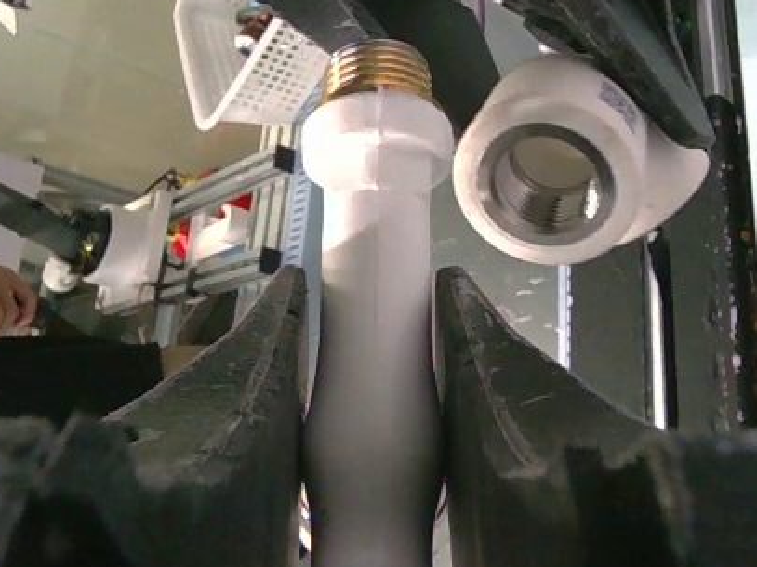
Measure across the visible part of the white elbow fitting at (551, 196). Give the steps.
True size: about 4.0 cm
Edge pixels: (510, 253), (628, 95)
Apparent size = sqrt((628 - 510)^2 + (253 - 95)^2) = 197 px
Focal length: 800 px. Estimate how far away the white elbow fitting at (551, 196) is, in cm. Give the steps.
Depth = focal length * true size / apparent size = 800 * 4.0 / 197 = 16.2 cm
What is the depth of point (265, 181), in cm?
95.1
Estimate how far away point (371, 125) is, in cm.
13.5
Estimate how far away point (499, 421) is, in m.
0.077
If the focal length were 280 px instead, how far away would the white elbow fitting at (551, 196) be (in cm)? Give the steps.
Depth = focal length * true size / apparent size = 280 * 4.0 / 197 = 5.7 cm
